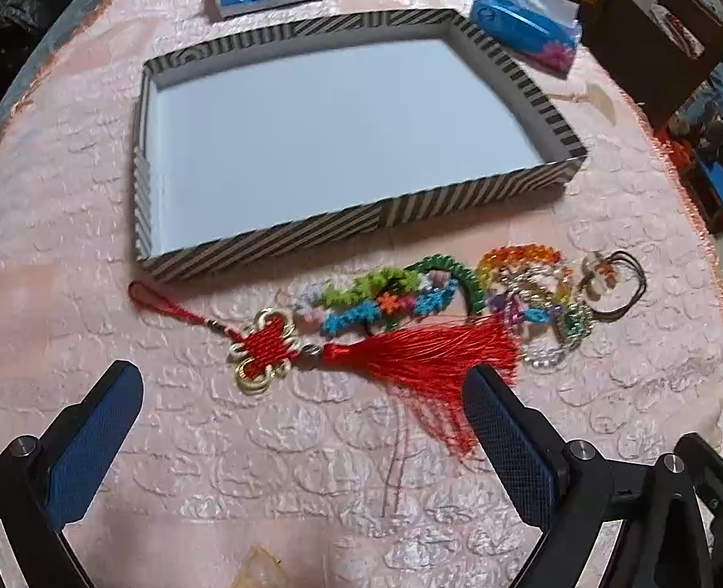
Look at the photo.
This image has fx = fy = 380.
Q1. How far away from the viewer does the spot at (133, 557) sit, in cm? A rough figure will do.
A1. About 16 cm.

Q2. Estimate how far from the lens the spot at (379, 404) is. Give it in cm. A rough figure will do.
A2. About 21 cm.

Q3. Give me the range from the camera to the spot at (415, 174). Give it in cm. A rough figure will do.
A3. About 27 cm.

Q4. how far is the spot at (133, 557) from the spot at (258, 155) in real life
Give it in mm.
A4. About 290 mm.

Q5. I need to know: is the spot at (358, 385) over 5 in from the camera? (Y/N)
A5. Y.

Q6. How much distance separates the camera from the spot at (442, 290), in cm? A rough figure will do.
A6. About 23 cm.

